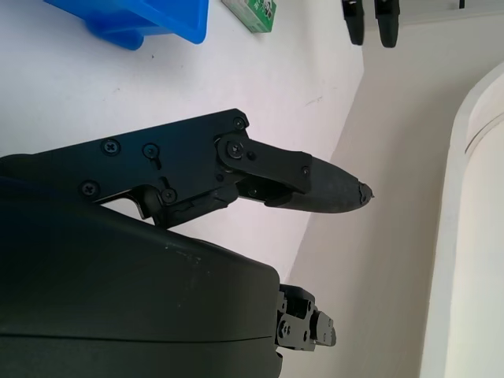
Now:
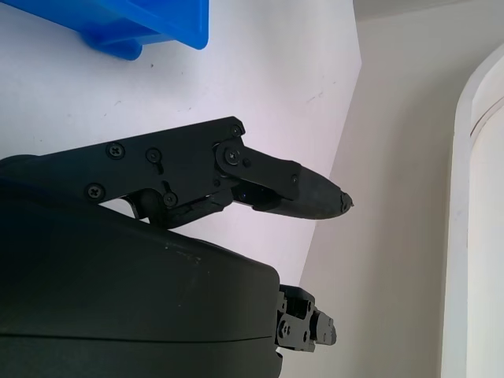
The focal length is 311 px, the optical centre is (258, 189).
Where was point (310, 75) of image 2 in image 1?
[310, 79]
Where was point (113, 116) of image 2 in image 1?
[111, 103]
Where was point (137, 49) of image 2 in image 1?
[139, 39]
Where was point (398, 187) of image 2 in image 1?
[391, 196]
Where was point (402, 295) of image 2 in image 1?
[388, 302]
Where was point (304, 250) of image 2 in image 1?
[294, 250]
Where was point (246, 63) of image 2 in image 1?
[246, 62]
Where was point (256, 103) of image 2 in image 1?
[254, 102]
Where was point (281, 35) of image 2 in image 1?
[283, 37]
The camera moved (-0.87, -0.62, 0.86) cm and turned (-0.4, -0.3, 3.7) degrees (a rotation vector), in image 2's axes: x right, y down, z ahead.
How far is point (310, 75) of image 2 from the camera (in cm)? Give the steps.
Match in image 1: (310, 79)
Lens distortion: small
Corrected for the turn = (310, 79) rotated by (0.4, 0.3, -3.7) degrees = (305, 73)
Parallax in x = 305 - 310 = -5 px, too small to triangulate
Depth ≈ 54.8 cm
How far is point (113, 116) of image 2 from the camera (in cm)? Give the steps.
Match in image 1: (111, 103)
Lens distortion: small
Corrected for the turn = (111, 103) rotated by (0.4, 0.3, -3.7) degrees = (107, 110)
Parallax in x = 107 - 113 = -6 px, too small to triangulate
Depth ≈ 22.8 cm
